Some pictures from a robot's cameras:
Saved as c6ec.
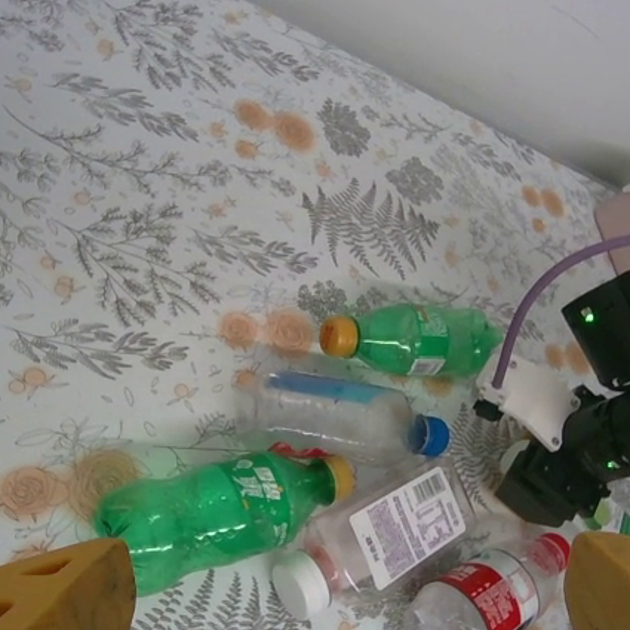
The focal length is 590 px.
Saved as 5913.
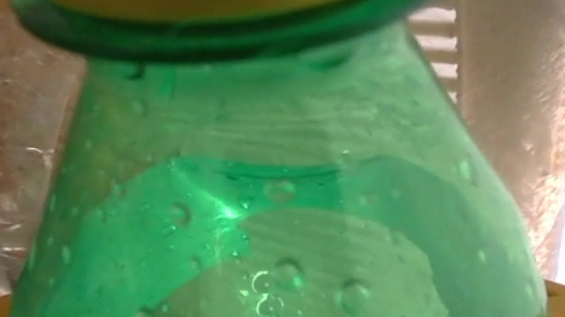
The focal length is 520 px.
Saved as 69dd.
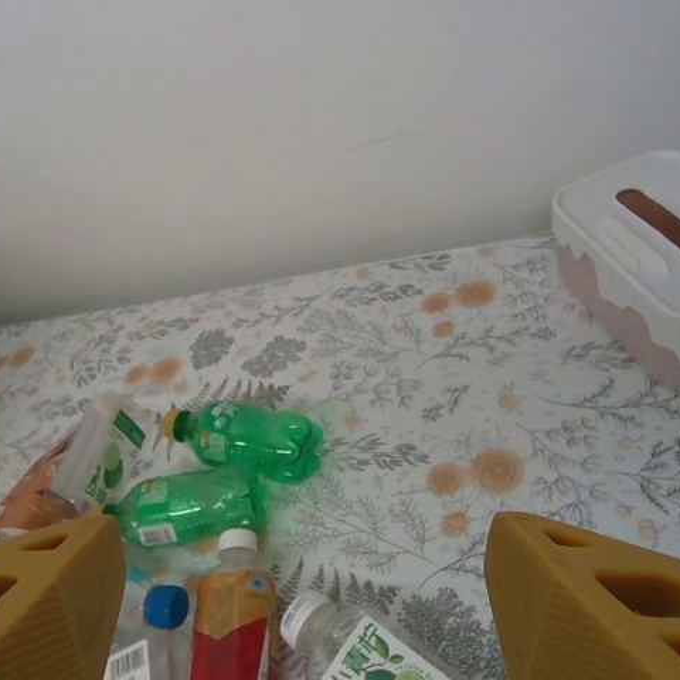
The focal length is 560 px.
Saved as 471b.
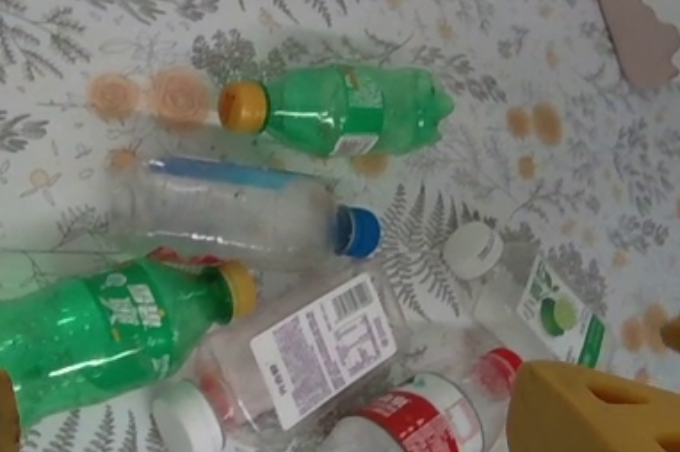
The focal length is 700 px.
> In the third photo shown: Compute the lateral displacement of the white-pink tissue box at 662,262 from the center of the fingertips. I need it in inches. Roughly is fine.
right by 11
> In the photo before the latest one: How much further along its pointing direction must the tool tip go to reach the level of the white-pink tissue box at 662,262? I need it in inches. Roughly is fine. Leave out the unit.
13
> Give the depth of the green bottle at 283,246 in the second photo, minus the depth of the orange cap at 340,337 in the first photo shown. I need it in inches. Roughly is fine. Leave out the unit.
-15
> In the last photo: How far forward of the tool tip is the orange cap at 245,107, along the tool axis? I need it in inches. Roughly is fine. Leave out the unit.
12
